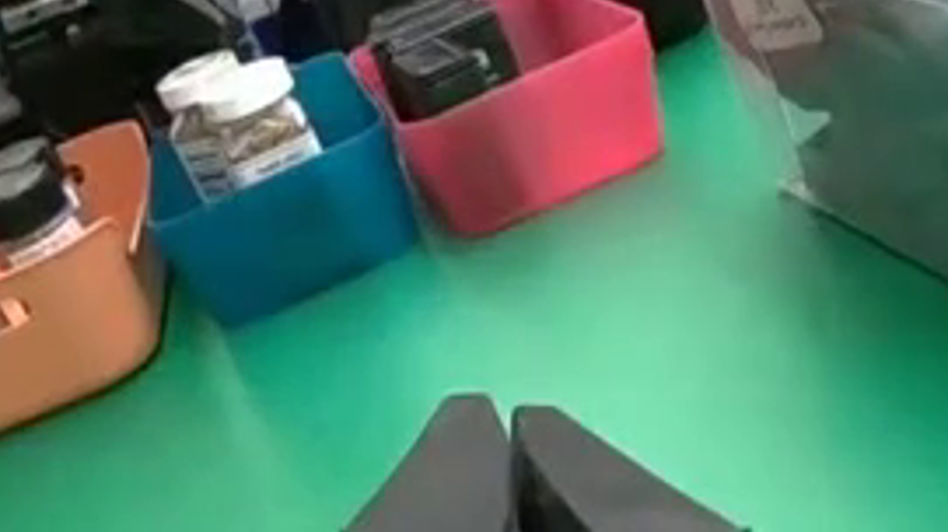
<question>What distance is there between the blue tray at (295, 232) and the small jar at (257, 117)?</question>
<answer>0.059 meters</answer>
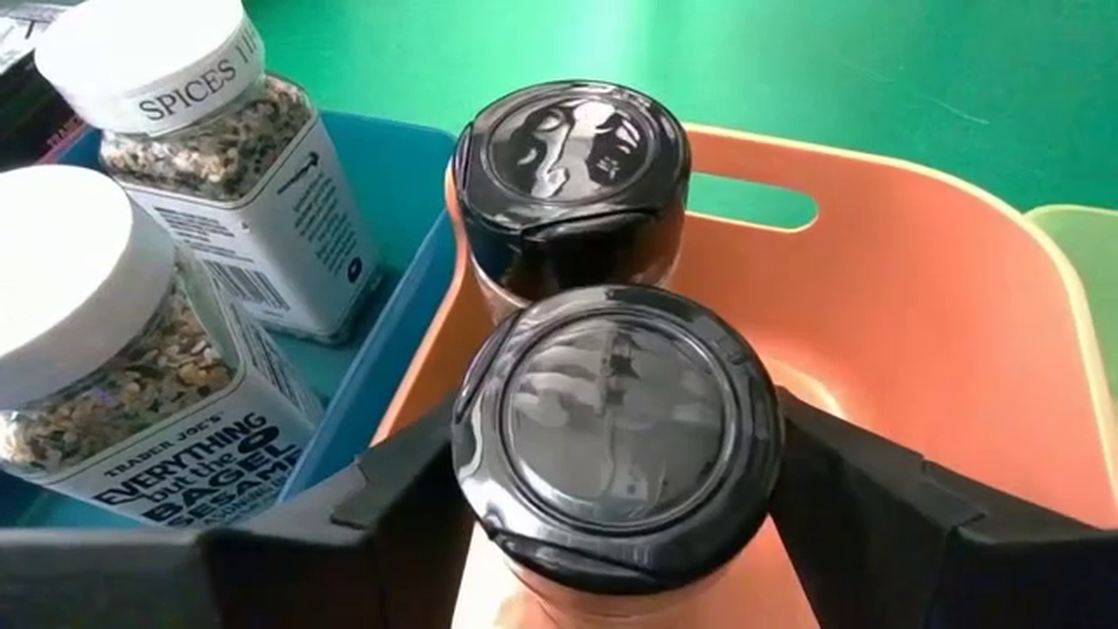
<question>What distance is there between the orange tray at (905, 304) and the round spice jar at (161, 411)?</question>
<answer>0.185 meters</answer>
